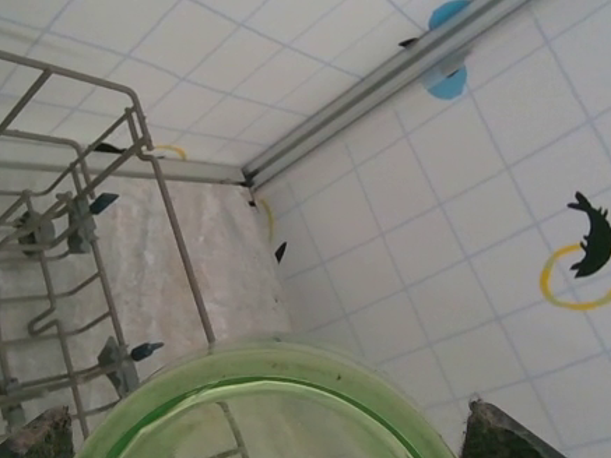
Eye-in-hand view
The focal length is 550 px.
Say the depth of point (441, 182).
A) 458 millimetres B) 914 millimetres C) 647 millimetres

C) 647 millimetres

Need depth of point (44, 440) from the camera.
A) 80 millimetres B) 128 millimetres

A) 80 millimetres

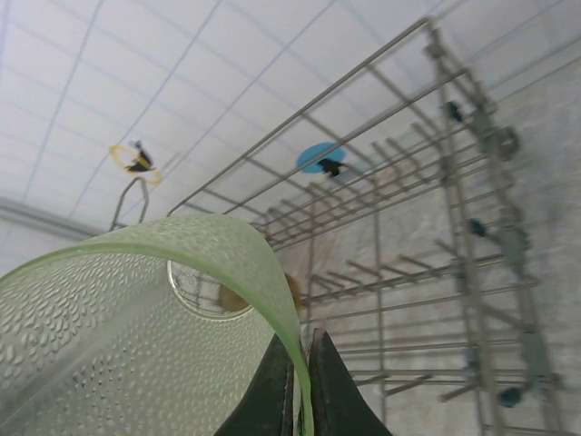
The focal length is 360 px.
Say the depth of point (149, 146).
A) 566 millimetres B) 1017 millimetres

A) 566 millimetres

Need depth of point (540, 205) from the camera.
A) 317 millimetres B) 496 millimetres

A) 317 millimetres

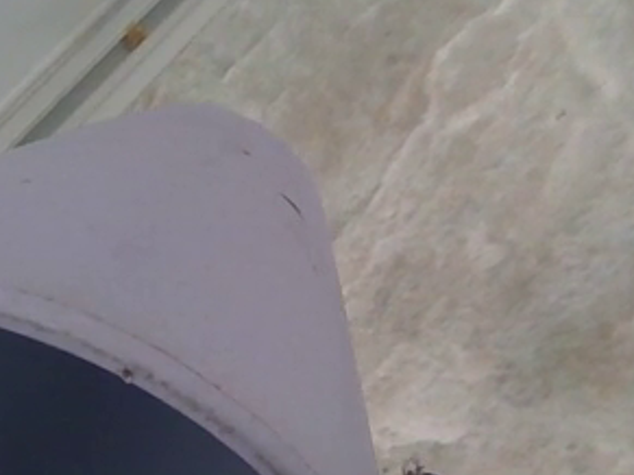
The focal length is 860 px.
Say the depth of point (375, 90).
A) 1331 millimetres B) 313 millimetres C) 822 millimetres D) 507 millimetres

B) 313 millimetres

Need depth of point (569, 29) from the camera.
A) 646 millimetres B) 326 millimetres C) 1282 millimetres

B) 326 millimetres

